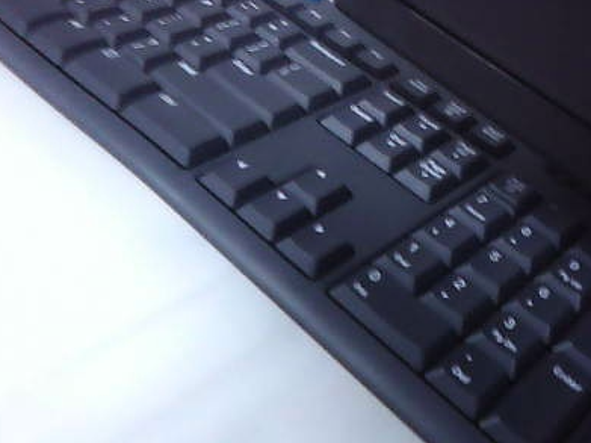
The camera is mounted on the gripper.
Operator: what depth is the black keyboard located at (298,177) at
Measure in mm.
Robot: 239 millimetres
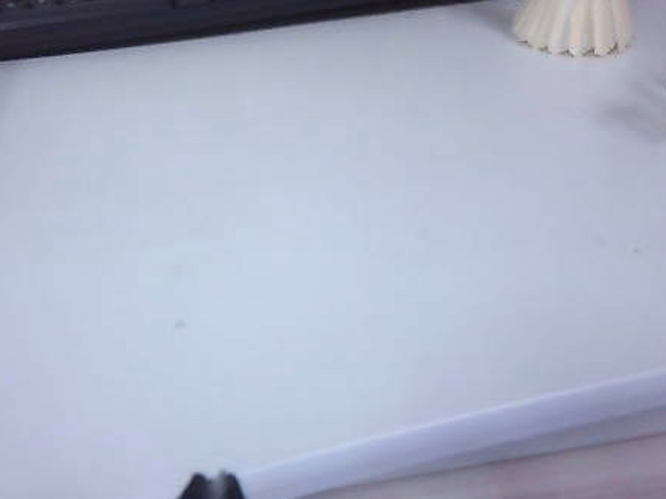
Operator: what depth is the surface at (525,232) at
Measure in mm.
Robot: 273 millimetres
